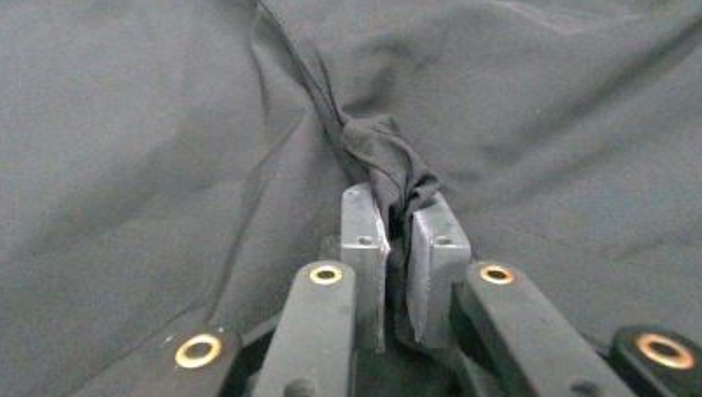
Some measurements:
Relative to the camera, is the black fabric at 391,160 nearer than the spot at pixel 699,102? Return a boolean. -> True
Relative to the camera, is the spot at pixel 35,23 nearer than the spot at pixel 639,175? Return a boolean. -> False
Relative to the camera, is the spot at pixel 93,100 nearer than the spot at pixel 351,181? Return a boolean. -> False
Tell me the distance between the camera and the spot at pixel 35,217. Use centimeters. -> 12.6 centimeters
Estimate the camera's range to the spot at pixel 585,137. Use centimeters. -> 13.3 centimeters
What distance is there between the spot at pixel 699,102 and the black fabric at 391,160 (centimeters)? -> 13.2 centimeters
